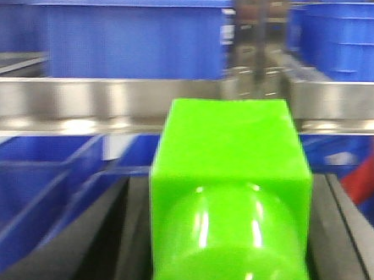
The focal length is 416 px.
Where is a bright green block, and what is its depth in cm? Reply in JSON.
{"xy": [229, 195], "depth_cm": 8.2}
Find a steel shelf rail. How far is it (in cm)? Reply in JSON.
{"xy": [85, 103], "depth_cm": 75.7}
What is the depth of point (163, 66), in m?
0.783
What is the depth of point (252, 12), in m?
0.772
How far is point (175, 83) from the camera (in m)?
0.755
